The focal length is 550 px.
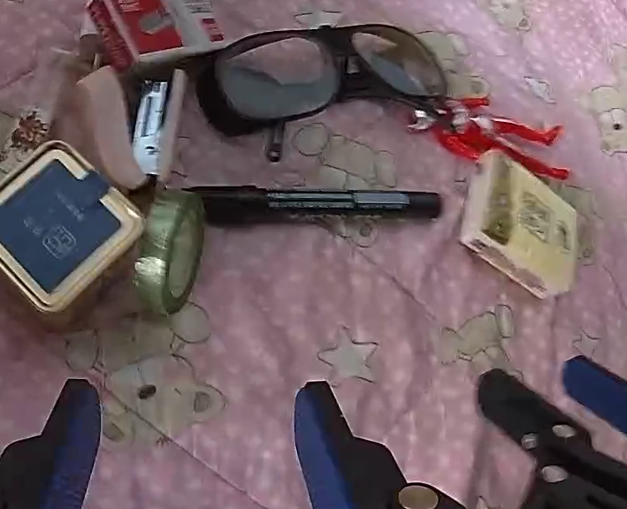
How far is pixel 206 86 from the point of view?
0.799ft

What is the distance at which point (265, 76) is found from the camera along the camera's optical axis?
0.250 meters

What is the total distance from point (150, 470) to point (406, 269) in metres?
0.154

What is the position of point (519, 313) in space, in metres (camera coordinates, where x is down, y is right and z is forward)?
(0.033, 0.120, 0.297)

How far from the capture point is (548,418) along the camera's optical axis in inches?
6.44

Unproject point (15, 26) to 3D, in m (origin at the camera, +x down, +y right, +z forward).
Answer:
(-0.115, -0.141, 0.221)

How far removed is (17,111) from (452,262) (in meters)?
0.229

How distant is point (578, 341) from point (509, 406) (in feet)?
0.545

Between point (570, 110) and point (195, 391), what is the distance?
337mm

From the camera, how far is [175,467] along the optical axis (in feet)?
0.662

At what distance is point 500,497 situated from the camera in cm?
26.0

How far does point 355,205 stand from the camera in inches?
10.13

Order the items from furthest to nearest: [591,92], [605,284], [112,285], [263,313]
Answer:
[591,92] > [605,284] > [263,313] > [112,285]

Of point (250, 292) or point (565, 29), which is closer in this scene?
point (250, 292)

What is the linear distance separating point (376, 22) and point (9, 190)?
0.242m

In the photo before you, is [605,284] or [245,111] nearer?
[245,111]

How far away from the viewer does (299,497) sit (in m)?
0.219

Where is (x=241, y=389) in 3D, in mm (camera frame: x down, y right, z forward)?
(56, -29, 221)

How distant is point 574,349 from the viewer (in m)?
0.309

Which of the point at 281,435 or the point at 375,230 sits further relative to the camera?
the point at 375,230

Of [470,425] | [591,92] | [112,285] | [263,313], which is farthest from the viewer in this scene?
[591,92]

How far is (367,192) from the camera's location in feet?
0.859

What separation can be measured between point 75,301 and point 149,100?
0.322 ft
